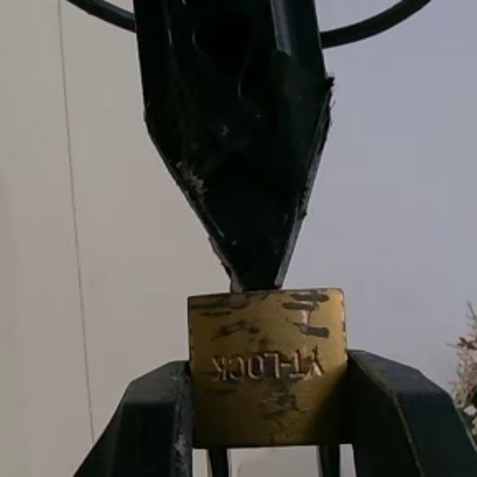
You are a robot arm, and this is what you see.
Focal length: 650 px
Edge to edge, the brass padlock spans 2.3 cm.
